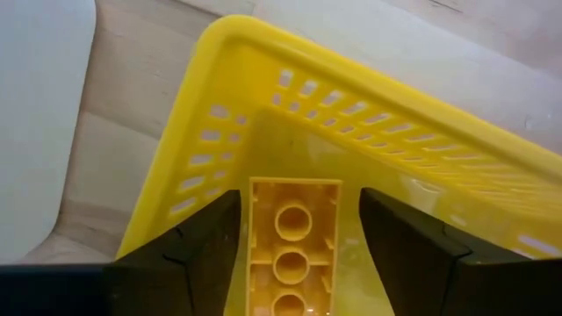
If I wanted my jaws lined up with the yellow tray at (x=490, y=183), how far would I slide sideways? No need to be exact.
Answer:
Centering the tool tip on the yellow tray at (x=490, y=183) calls for a sideways translation of 6 cm right.
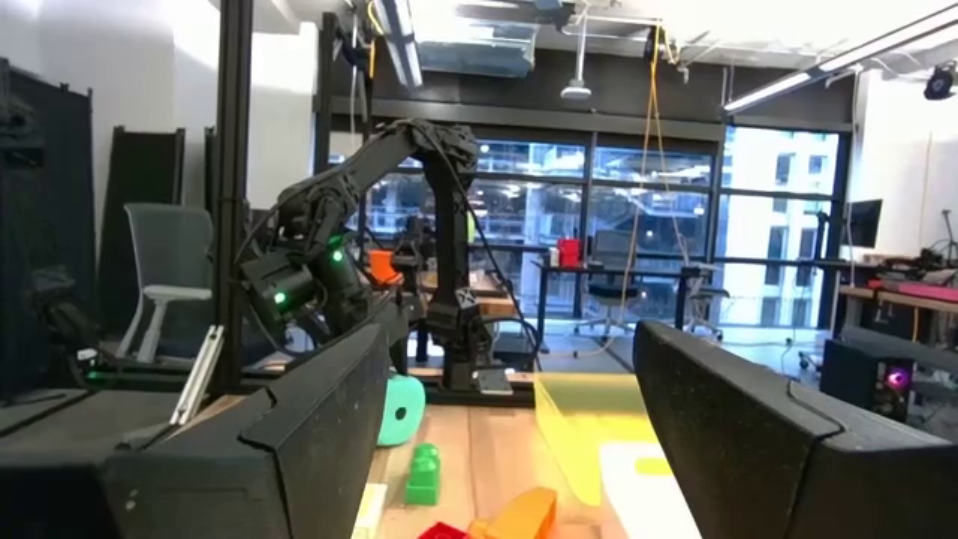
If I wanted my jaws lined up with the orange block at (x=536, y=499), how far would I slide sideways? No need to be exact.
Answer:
Centering the tool tip on the orange block at (x=536, y=499) calls for a sideways translation of 5 cm right.
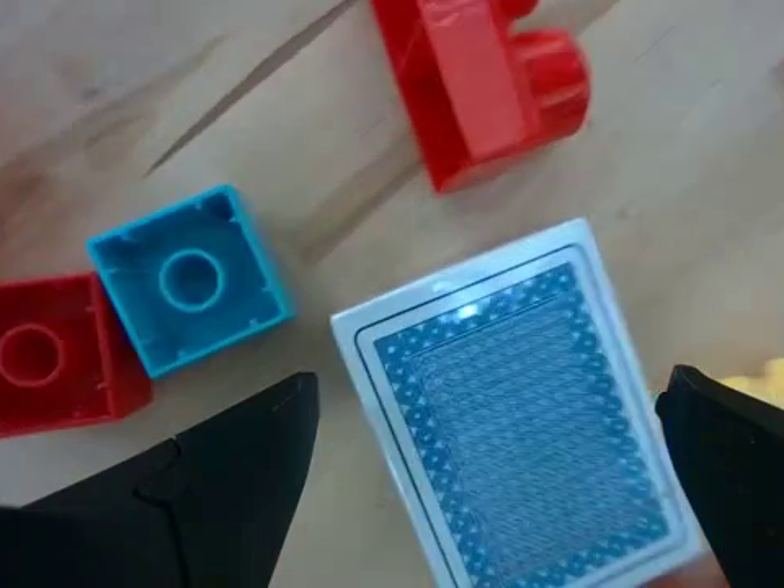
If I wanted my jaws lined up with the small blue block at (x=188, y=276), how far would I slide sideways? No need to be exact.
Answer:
Centering the tool tip on the small blue block at (x=188, y=276) calls for a sideways translation of 7 cm left.
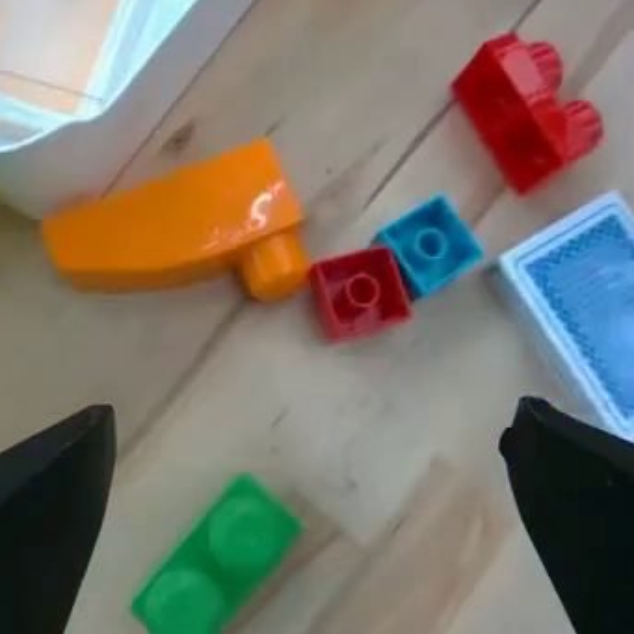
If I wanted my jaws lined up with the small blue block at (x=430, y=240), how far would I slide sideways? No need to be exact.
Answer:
Centering the tool tip on the small blue block at (x=430, y=240) calls for a sideways translation of 6 cm right.
